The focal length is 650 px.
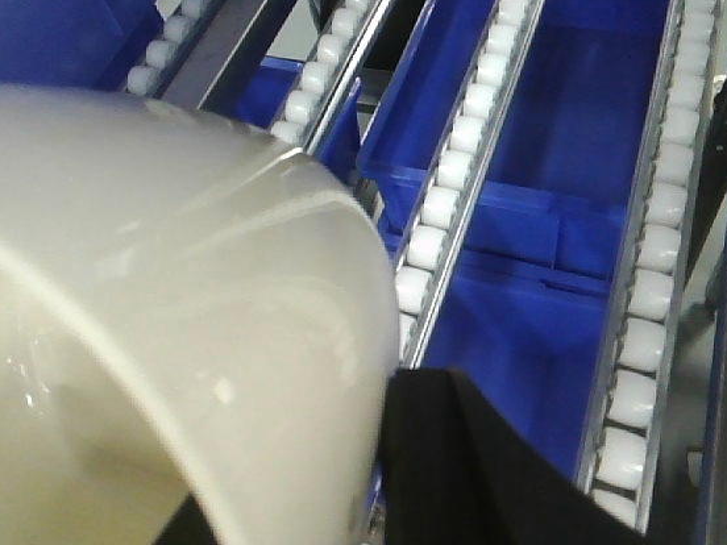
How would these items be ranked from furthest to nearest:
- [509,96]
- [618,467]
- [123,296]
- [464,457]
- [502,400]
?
[502,400], [509,96], [618,467], [464,457], [123,296]

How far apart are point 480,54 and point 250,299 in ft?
1.723

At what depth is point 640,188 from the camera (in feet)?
1.510

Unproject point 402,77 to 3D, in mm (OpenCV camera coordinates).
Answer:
(54, -269, 885)

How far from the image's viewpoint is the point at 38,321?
0.503 ft

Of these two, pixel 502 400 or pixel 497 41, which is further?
pixel 502 400

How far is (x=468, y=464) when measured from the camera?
0.091 metres

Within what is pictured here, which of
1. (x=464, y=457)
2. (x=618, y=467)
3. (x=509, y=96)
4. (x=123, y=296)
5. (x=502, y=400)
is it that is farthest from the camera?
(x=502, y=400)

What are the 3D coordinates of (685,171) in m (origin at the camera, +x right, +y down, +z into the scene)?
(0.223, -0.070, 0.456)

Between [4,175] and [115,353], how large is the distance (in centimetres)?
2.6

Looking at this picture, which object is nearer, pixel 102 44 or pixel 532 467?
pixel 532 467

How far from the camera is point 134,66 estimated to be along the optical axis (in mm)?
630

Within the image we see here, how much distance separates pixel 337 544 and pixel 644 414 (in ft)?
1.139

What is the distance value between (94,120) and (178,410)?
0.167 ft

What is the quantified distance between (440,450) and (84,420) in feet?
0.332

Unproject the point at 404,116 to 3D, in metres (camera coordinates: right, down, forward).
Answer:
(0.057, -0.214, 0.883)

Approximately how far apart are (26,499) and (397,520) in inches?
4.13

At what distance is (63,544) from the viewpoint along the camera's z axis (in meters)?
0.146

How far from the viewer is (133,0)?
606mm

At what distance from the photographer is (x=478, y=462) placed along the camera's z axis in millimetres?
88

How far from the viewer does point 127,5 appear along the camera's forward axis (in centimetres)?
59.8

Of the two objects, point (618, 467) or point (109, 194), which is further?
point (618, 467)

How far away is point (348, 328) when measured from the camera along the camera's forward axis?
9.9 cm
